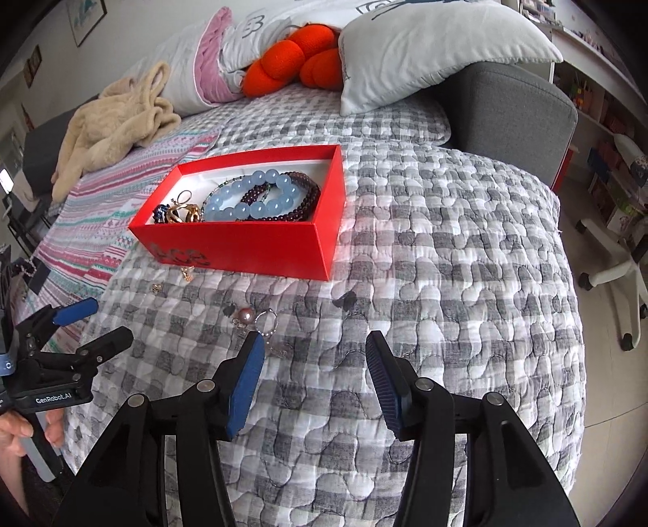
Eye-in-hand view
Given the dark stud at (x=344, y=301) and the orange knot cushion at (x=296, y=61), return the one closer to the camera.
the dark stud
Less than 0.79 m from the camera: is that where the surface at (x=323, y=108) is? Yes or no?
yes
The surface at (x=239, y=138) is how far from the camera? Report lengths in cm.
40.9 cm
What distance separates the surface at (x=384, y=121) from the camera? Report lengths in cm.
34.4 cm
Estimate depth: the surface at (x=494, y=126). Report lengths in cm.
23.1 cm
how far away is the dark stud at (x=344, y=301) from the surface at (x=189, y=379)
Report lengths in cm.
12.3 cm
